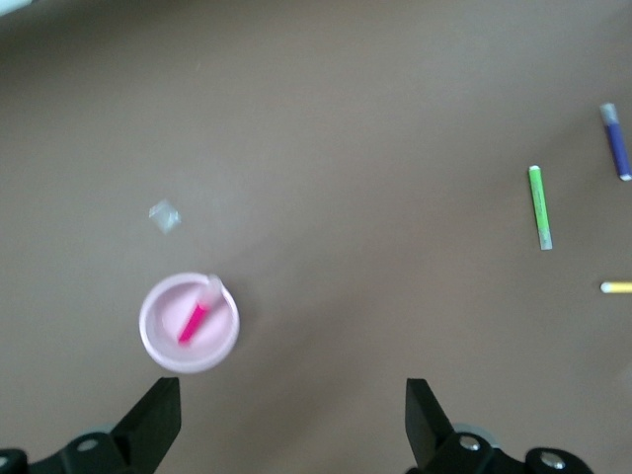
Input: what is distance of the cup at pixel (x=158, y=347) to the camera
Output: 38.6cm
Input: Can you tell how far the marker at pixel (x=195, y=319) is from the camera?
Output: 41.5cm
Input: So how far away from us is the spot at (x=122, y=37) in this picture?
Output: 46.0cm
Input: Is the spot at (x=405, y=438) more remote from the camera than the spot at (x=29, y=193)?
Output: Yes
Input: Is it the spot at (x=225, y=171) or the spot at (x=571, y=97) that's closer to the camera?
Output: The spot at (x=225, y=171)
